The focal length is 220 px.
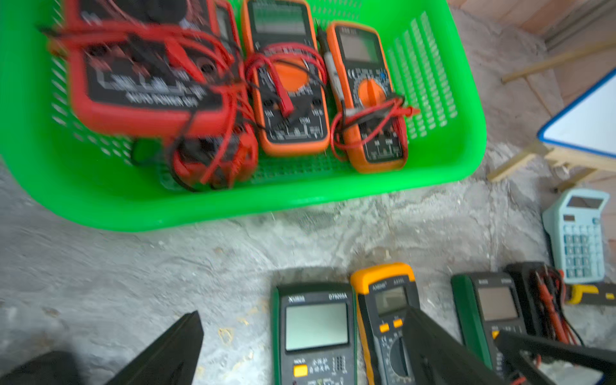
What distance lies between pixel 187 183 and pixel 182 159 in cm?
1.8

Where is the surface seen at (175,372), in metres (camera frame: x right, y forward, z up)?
(-0.045, 0.077, -0.058)

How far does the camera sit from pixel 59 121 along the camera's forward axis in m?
0.131

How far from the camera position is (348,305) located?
0.712ft

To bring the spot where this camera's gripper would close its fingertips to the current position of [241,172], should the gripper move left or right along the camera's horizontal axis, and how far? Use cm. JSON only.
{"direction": "left", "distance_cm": 5.2}

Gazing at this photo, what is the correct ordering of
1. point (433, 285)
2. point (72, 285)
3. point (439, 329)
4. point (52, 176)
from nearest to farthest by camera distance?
point (439, 329) < point (52, 176) < point (72, 285) < point (433, 285)

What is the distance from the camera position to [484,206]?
0.338 meters

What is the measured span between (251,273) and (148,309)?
91 mm

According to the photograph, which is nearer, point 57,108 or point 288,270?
point 57,108

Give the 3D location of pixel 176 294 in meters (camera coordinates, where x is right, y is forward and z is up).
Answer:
(-0.116, 0.199, -0.084)

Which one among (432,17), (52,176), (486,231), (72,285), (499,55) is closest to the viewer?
(52,176)

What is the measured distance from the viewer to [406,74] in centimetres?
27.9

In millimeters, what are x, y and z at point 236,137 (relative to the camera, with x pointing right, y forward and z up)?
(-52, 170, 44)

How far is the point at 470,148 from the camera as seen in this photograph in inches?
8.47

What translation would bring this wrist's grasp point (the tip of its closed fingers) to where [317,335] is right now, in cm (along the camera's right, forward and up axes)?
(1.4, 10.8, -7.1)

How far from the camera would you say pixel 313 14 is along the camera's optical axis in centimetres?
26.7

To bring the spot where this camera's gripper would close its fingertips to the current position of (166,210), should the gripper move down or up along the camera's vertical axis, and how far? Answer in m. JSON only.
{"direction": "up", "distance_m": 0.043}

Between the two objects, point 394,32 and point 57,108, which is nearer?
point 57,108

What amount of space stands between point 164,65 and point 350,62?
0.641 feet

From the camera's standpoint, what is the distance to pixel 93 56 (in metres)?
0.117

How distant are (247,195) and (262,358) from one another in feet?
0.537

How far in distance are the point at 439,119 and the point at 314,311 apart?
0.791 feet

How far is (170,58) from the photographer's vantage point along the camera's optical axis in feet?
0.423

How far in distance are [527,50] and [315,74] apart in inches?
22.39

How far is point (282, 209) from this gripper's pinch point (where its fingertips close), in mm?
69

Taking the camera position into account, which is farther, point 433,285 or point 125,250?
point 433,285

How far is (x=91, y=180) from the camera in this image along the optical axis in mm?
130
